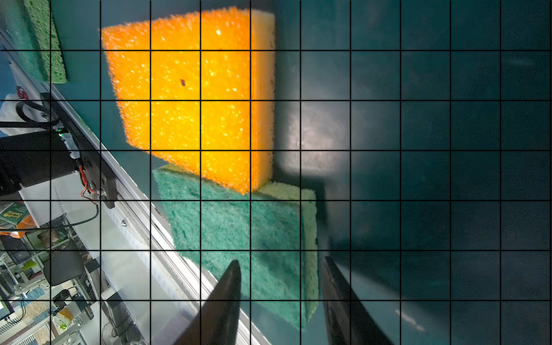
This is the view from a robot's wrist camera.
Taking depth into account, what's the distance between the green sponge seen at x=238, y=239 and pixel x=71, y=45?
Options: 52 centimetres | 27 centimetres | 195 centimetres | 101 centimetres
27 centimetres
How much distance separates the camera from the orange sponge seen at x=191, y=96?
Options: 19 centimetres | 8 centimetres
8 centimetres
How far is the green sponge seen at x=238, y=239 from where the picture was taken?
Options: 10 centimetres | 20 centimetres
10 centimetres
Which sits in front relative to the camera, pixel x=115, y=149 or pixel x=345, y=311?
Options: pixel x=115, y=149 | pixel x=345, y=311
pixel x=345, y=311
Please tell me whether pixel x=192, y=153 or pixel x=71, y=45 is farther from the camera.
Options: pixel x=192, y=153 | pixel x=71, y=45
pixel x=71, y=45
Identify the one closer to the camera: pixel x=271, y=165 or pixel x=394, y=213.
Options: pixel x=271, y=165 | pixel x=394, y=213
pixel x=394, y=213
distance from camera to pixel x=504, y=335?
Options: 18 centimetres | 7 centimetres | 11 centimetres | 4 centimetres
7 centimetres
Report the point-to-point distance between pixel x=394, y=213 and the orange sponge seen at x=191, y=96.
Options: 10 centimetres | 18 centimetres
10 centimetres
